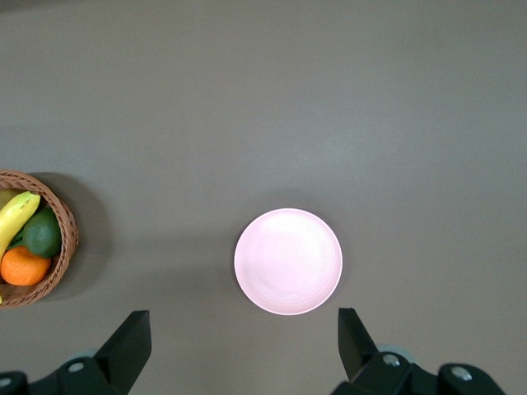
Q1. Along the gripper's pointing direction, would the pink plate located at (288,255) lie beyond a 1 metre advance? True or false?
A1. false

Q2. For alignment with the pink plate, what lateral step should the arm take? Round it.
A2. 0.06 metres right

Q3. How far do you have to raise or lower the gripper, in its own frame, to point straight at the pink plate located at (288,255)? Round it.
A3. 0.10 metres down

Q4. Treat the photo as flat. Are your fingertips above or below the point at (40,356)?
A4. above

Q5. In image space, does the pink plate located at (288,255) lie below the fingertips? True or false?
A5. false

